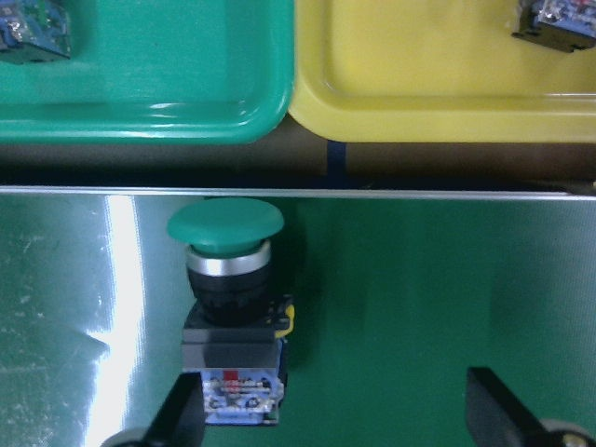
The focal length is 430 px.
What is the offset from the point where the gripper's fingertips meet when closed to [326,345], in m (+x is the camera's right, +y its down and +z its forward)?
(-0.001, -0.008, 0.015)

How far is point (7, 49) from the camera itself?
0.625 feet

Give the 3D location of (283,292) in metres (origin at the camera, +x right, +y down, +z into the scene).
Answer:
(-0.006, 0.027, 0.171)

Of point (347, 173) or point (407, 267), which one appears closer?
point (407, 267)

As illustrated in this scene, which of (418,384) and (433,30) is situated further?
(433,30)

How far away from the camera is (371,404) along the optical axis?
180 millimetres

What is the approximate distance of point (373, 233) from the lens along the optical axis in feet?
0.546

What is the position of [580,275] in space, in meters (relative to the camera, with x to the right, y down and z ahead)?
(0.109, 0.020, 0.168)

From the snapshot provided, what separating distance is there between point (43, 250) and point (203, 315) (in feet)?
0.247

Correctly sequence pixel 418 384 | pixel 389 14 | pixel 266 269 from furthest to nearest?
pixel 389 14 > pixel 418 384 > pixel 266 269

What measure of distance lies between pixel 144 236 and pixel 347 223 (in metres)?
0.079

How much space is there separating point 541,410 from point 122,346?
175 mm

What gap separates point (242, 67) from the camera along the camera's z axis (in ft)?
0.711

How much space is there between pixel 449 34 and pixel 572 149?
0.089 m

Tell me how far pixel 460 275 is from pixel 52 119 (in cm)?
19.6

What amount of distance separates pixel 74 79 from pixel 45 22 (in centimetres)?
3.0

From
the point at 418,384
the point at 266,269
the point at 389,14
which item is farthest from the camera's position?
the point at 389,14

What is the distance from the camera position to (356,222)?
0.543 feet

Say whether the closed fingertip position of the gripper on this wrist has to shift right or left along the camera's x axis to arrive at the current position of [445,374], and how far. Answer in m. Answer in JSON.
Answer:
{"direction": "right", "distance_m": 0.048}

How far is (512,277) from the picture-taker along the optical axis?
6.64 inches

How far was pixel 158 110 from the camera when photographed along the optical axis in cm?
21.5

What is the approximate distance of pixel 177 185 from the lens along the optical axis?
0.234 m

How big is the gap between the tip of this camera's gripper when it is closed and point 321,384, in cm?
2.1

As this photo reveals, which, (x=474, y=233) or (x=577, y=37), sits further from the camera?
(x=577, y=37)

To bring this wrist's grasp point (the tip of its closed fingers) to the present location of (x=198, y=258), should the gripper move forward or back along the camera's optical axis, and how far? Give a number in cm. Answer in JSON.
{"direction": "back", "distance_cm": 1.9}

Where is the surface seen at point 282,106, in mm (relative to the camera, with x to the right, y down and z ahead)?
(-8, -53, 195)

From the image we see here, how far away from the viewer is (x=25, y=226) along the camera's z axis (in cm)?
16.9
